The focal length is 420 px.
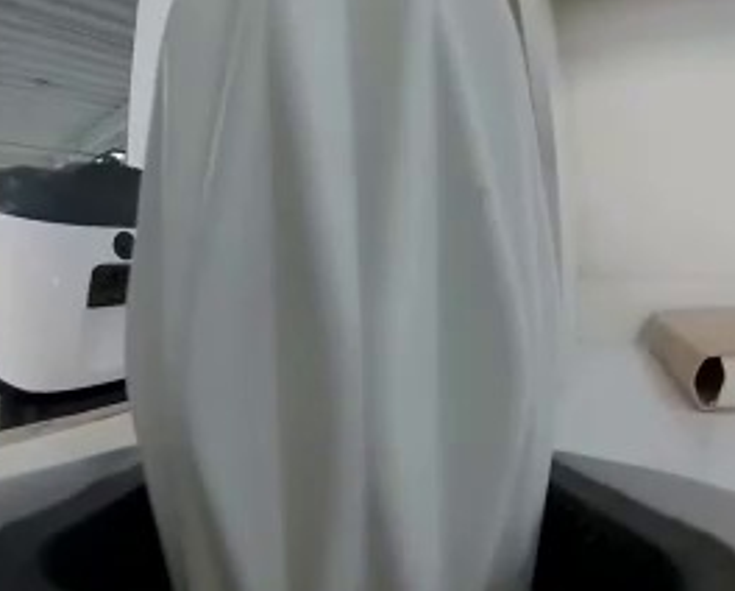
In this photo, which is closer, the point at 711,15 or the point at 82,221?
the point at 711,15

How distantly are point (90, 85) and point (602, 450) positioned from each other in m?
4.55

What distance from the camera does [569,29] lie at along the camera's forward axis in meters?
0.50

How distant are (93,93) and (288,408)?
4728mm

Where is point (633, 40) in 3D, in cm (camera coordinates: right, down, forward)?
(36.5, -33.8, 45.6)

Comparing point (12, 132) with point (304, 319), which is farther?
point (12, 132)

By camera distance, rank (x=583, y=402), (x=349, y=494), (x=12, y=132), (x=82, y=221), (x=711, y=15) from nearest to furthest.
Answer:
(x=349, y=494) → (x=583, y=402) → (x=711, y=15) → (x=82, y=221) → (x=12, y=132)

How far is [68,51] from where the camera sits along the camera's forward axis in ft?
8.49

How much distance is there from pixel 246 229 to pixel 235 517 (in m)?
0.04

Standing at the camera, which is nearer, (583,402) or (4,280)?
(583,402)

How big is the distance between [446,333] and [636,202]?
562mm

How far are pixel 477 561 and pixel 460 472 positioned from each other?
0.02 metres

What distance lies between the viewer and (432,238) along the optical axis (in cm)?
6.1

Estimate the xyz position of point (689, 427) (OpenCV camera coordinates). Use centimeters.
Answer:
(21.8, 9.4, 24.5)

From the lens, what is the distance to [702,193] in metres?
0.44

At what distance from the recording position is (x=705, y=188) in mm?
441

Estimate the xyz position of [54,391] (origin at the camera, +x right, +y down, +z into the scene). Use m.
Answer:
(-0.515, 0.169, 0.598)

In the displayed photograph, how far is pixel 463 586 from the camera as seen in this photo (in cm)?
6.1

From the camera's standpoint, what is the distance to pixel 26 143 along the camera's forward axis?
4121mm

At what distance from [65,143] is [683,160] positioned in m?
6.07

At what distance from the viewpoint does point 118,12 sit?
7.282ft

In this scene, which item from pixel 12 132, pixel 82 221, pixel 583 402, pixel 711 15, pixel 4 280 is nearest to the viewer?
pixel 583 402

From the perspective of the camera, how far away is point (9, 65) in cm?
255.0
